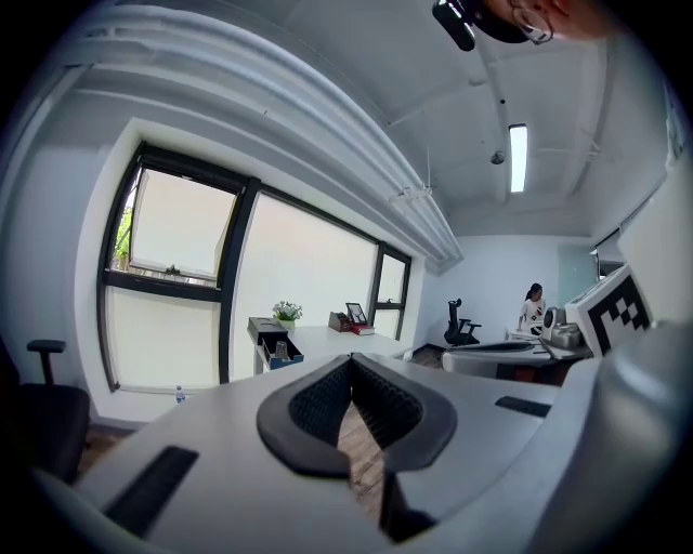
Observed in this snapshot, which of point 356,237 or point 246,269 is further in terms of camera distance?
point 356,237

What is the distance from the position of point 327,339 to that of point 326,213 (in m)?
1.164

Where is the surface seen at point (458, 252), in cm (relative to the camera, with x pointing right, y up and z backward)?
(202.5, 42.8, -264.3)

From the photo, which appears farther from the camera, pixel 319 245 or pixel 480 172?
pixel 480 172

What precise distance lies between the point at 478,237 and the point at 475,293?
116.0cm

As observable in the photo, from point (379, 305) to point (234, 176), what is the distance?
2166 mm

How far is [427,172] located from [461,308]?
8.702ft

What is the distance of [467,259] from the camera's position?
2.917 m

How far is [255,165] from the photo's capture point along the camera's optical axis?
2.833ft

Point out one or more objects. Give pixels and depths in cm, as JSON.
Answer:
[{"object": "box", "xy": [269, 339], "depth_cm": 69.8}]

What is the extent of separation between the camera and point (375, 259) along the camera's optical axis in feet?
7.182

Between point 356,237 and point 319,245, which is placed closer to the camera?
point 319,245

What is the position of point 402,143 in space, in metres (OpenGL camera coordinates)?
(0.747, 1.822, -1.816)

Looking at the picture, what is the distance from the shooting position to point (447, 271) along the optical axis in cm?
317.9

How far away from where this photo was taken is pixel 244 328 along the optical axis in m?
1.127

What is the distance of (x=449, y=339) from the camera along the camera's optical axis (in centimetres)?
249.4

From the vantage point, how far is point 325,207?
1424 mm

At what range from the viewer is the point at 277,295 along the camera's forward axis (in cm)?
131.9
